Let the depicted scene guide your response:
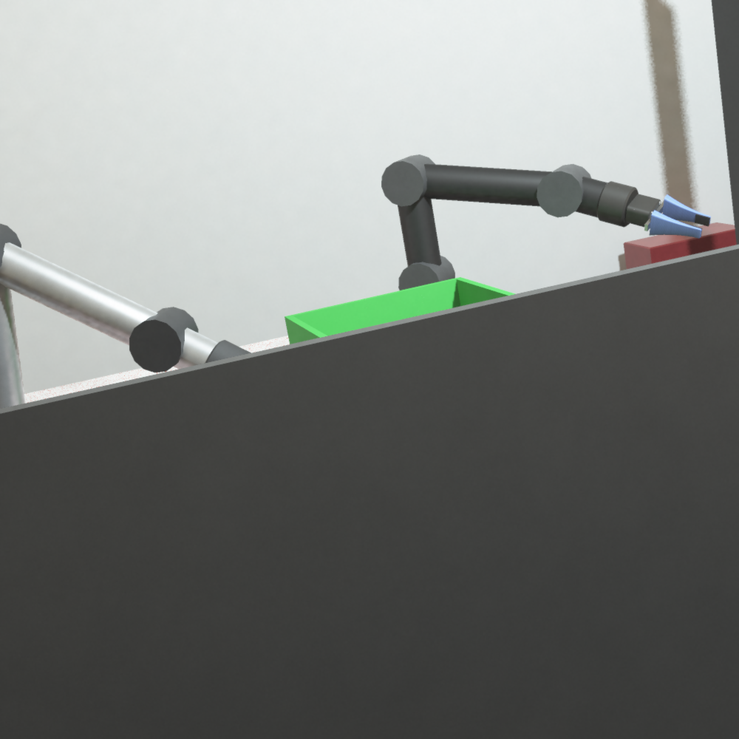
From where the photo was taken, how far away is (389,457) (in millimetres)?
1254

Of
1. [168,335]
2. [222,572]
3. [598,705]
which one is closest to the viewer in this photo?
[222,572]

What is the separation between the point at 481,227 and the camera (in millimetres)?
4310

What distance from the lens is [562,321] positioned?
1.275m

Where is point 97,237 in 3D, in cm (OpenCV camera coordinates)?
(-88.8, -43.1, 428.6)

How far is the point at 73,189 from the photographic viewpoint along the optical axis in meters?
4.248

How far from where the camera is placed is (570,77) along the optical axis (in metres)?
4.204

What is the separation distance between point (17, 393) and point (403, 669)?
70.2 cm

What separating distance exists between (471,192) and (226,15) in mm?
2191

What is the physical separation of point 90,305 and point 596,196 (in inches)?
34.87

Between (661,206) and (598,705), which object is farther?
(661,206)

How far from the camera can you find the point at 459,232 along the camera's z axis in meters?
4.311

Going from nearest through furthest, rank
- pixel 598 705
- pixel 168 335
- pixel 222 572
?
pixel 222 572, pixel 598 705, pixel 168 335

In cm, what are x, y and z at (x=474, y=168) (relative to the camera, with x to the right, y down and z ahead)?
(17.7, -33.8, 220.6)

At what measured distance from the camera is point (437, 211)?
4.294 metres

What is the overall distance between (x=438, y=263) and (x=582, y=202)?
0.273 metres

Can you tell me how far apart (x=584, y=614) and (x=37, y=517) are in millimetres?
557

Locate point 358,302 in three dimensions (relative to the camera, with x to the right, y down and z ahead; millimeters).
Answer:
(-18, -106, 2082)

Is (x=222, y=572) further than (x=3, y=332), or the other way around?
(x=3, y=332)

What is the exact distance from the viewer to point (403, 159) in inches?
87.28

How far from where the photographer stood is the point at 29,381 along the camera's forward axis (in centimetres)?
439.2

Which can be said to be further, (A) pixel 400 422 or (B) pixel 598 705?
(B) pixel 598 705

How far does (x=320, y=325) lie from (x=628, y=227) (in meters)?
2.469
